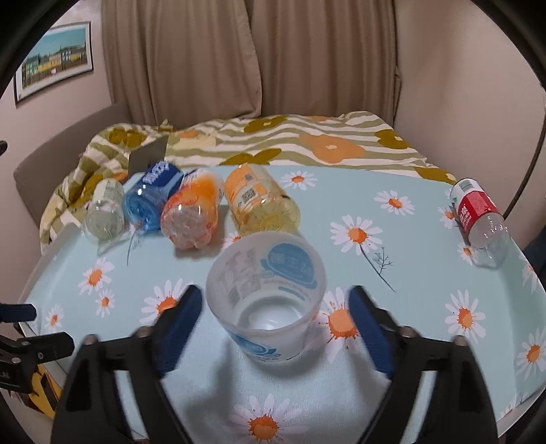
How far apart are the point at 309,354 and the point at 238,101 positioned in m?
1.508

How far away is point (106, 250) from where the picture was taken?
0.225 meters

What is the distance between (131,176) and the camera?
606 millimetres

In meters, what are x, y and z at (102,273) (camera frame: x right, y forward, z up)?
(-0.218, 0.197, -0.051)

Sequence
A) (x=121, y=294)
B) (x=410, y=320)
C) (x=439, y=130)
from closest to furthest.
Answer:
(x=410, y=320)
(x=121, y=294)
(x=439, y=130)

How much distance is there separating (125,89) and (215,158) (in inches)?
51.02

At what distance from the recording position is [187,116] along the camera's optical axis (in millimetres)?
1371

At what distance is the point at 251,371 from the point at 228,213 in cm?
18.6

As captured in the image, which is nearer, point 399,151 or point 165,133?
point 399,151

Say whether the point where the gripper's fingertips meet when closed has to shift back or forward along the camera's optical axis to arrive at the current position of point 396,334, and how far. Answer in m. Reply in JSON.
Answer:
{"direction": "back", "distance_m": 0.063}

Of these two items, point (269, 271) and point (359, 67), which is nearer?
point (269, 271)

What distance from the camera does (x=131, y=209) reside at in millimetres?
221

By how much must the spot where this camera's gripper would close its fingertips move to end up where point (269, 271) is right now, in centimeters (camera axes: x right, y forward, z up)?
(-0.4, 1.9, 0.9)

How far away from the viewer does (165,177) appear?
24.3 cm

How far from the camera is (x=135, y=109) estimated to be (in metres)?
1.217

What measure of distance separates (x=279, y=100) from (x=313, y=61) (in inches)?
15.30

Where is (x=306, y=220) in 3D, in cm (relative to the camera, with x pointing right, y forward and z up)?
(3.8, 24.2, 1.4)

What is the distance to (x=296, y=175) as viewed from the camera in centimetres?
31.7

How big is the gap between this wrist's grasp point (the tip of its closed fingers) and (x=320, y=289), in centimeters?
3.4

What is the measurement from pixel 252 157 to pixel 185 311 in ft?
2.506

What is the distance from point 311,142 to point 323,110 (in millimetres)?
730

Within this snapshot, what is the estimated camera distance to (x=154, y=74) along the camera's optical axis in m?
1.073

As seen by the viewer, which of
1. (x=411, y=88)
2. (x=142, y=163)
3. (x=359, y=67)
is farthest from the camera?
(x=359, y=67)

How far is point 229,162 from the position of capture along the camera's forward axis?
0.799 meters

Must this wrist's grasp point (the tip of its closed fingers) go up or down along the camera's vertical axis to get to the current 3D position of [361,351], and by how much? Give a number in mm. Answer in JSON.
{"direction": "down", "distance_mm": 54}

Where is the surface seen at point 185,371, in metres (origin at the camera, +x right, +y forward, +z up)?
(-0.068, 0.126, -0.108)

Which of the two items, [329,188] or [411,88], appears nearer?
[329,188]
